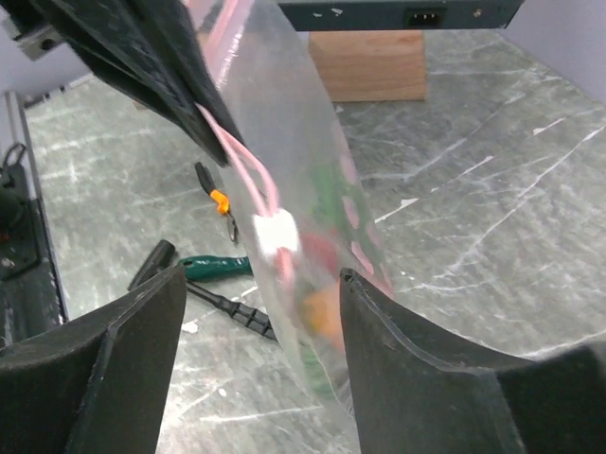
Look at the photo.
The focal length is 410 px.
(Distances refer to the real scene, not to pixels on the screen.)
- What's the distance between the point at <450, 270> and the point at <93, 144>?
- It comes to 53.6 cm.
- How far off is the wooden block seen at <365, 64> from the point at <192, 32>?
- That's roughly 51.3 cm.
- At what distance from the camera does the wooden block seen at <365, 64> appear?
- Estimated at 60.7 cm.
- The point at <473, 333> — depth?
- I'd say 41.6 cm.
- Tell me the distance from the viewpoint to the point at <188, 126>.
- About 15.4 cm.
